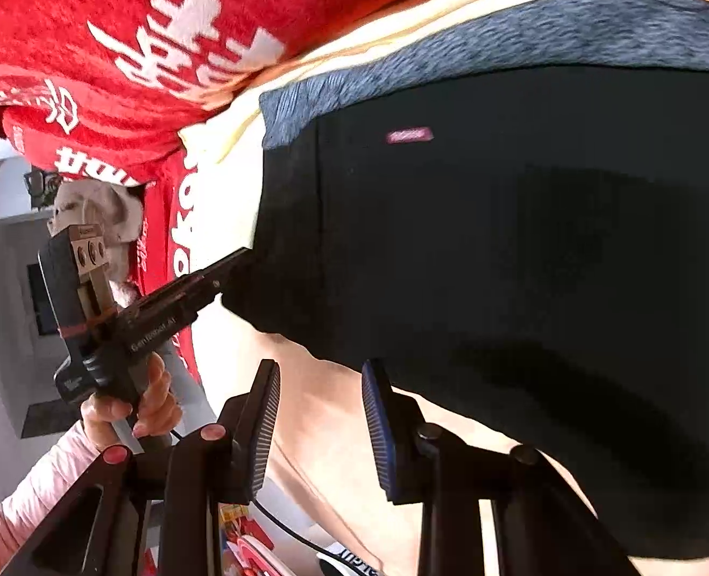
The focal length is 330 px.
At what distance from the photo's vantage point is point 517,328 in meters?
0.130

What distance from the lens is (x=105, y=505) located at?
0.047 metres

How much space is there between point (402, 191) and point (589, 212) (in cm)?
8.9

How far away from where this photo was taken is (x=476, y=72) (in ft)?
0.382

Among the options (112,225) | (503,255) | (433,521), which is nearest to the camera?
(433,521)

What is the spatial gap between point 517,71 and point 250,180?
23.9 cm

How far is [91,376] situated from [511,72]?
27.9 cm

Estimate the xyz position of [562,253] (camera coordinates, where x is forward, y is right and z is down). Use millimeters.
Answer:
(111, 80, -13)

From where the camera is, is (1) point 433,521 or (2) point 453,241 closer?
(1) point 433,521

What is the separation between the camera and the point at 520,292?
12.7cm

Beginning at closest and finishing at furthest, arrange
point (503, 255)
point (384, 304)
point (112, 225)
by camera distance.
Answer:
point (503, 255) → point (384, 304) → point (112, 225)

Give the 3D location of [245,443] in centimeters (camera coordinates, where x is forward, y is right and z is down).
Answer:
(7.6, -2.7, 4.0)

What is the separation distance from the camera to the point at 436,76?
0.130 m

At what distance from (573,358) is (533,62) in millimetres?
118

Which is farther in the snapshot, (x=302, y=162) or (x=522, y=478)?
(x=302, y=162)

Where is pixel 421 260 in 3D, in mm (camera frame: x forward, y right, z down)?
(160, 32, -13)

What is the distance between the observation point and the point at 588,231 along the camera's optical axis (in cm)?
10.1

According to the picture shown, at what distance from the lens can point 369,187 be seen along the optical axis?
0.572ft

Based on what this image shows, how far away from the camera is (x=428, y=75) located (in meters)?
0.133

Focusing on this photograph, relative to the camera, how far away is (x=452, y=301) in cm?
15.1

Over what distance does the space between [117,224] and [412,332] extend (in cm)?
107.4

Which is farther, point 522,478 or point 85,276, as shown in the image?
point 85,276

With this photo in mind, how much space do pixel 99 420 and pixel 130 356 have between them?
68 mm
